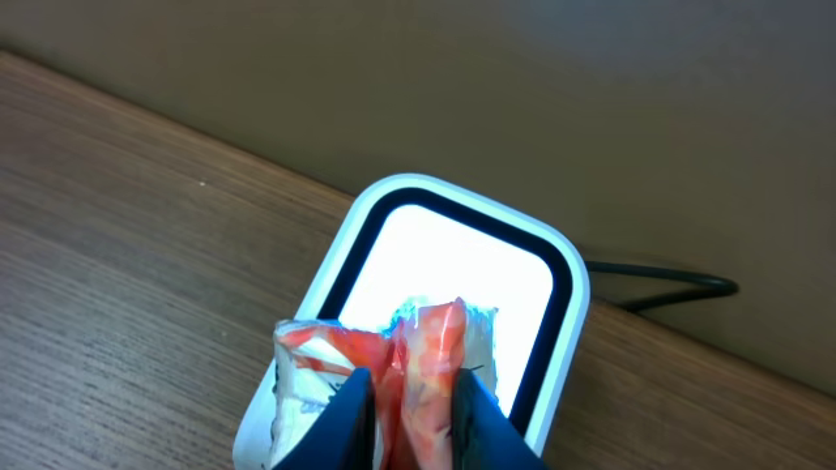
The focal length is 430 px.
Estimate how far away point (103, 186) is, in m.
0.236
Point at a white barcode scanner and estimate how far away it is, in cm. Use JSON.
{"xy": [434, 243], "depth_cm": 14.6}
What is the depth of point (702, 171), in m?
0.173
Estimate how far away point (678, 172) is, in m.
0.178
